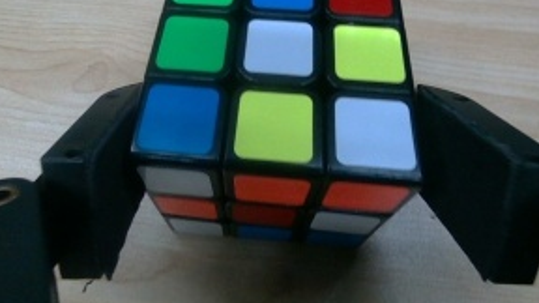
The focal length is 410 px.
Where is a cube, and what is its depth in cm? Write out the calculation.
Pixel: (277, 57)
Opposite edges: (143, 93), (412, 111)
Size in the image = √((412 - 143)² + (111 - 93)²) = 270 px
Real size ≈ 5.0 cm
Depth = focal length × real size / size in the image = 410 × 5.0 / 270 = 7.6 cm
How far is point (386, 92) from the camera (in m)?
0.076
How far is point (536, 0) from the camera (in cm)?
16.8
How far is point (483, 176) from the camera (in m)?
0.069
